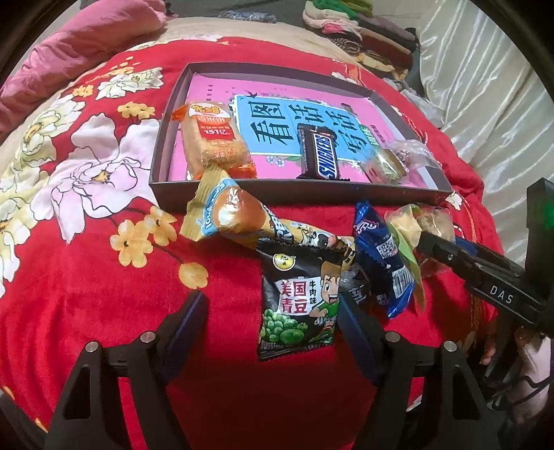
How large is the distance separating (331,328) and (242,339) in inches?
1.96

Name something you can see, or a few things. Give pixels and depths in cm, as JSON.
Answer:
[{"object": "black green-pea packet", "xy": [298, 298], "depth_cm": 10.3}, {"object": "long cone-shaped wrapper", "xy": [242, 218], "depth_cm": 9.5}]

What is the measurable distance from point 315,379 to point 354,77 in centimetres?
60.5

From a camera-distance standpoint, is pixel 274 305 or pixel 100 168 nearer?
pixel 274 305

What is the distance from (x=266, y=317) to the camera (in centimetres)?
10.5

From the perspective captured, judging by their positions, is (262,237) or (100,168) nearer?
(262,237)

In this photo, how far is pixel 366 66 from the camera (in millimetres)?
1089

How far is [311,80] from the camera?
25.7 cm

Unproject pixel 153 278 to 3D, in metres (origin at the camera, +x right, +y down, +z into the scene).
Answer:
(-0.066, 0.023, 0.104)

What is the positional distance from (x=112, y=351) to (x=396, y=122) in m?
0.390

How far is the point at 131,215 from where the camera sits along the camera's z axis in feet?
0.346

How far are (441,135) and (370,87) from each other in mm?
209

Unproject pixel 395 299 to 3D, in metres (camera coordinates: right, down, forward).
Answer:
(0.076, 0.038, 0.113)

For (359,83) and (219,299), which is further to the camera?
(359,83)

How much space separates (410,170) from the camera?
191mm

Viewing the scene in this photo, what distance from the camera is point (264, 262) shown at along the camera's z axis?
108 mm

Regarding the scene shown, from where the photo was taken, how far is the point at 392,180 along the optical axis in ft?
0.555

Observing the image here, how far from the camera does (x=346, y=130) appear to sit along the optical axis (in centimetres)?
22.5
